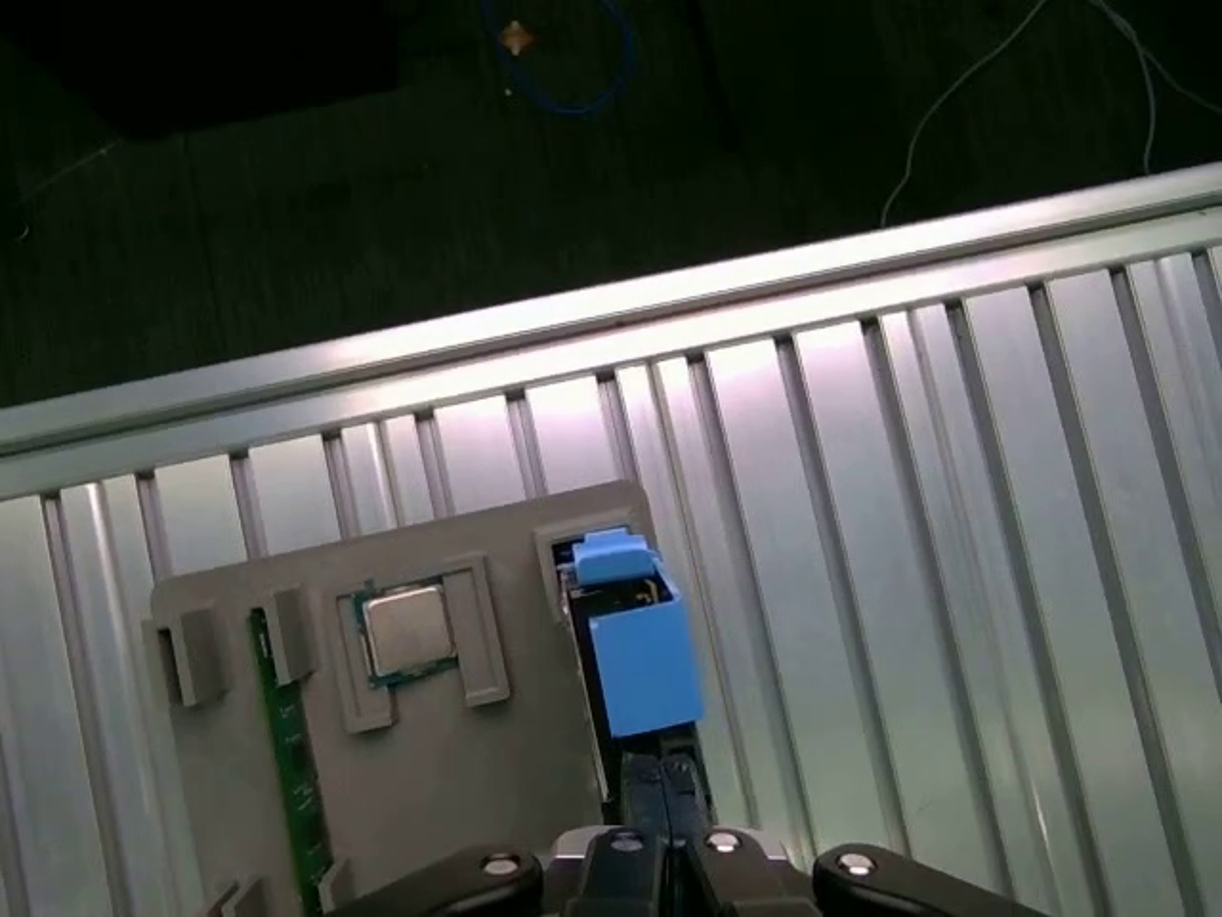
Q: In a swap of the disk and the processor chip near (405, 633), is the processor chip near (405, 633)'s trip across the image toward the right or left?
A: right
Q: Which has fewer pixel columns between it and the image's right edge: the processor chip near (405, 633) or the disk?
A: the disk
